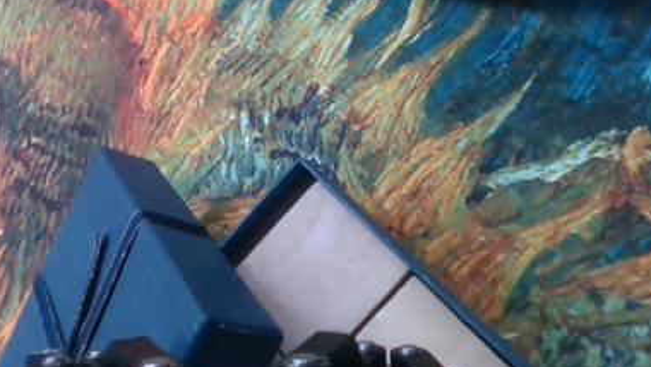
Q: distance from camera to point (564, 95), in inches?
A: 14.2 in
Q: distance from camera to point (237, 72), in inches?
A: 16.9 in
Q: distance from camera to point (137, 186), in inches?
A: 13.3 in
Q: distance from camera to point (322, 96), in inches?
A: 15.9 in
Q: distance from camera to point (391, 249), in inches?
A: 11.6 in
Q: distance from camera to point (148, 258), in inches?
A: 11.7 in
